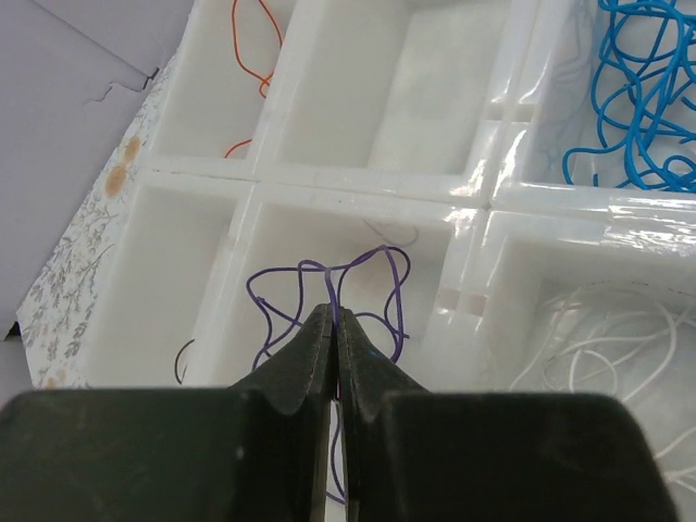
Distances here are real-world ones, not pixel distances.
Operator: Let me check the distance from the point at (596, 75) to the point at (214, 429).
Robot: It comes to 24.7 cm.
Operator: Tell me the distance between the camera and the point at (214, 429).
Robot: Roughly 3.2 cm.
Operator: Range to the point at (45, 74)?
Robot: 42.1 cm, roughly.
